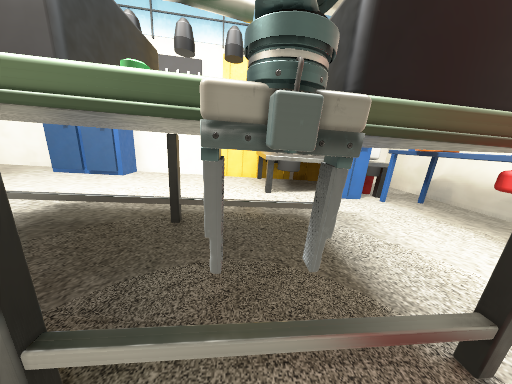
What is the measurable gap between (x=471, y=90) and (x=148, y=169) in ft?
15.197

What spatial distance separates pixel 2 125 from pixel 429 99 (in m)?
6.275

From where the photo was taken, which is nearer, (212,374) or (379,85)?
(379,85)

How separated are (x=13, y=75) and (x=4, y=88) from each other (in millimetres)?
22

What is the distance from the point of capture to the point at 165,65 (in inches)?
137.31

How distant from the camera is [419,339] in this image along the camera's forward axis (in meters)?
0.576

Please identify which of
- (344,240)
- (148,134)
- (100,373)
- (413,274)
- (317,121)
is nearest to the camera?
(317,121)

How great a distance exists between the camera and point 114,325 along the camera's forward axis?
0.750 metres

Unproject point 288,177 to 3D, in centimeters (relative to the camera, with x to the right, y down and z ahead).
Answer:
(78.8, -35.2, 436.2)

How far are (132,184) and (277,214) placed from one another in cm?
241.2

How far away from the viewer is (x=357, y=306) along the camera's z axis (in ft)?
3.056

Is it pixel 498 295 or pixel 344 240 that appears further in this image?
pixel 344 240

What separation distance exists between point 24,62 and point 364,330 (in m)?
0.919

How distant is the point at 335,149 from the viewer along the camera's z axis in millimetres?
145

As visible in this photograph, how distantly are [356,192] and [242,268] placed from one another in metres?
2.581

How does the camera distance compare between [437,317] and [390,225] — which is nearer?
[437,317]

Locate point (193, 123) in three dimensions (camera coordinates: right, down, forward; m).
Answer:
(-0.154, -0.169, 0.443)

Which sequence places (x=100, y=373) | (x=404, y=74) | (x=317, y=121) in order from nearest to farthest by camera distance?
(x=317, y=121), (x=404, y=74), (x=100, y=373)

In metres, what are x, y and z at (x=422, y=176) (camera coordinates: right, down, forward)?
(3.367, -0.313, 3.637)

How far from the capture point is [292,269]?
1.175 meters

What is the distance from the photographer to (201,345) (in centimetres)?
48.9

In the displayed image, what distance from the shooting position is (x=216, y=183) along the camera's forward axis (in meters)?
0.156

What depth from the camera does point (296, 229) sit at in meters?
1.750
